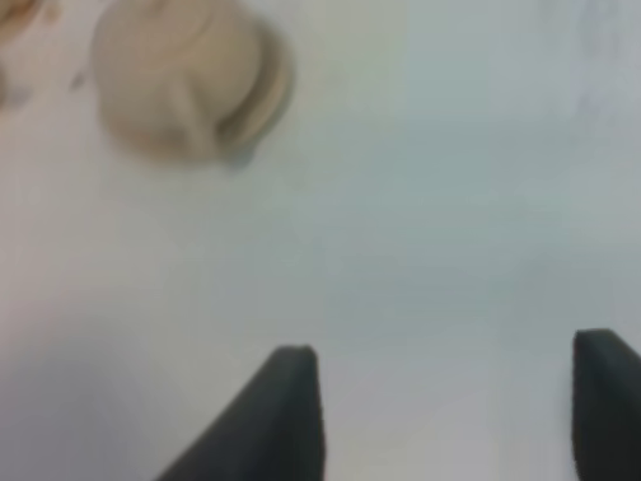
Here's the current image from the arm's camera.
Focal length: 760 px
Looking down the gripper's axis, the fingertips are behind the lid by thirty centimetres.
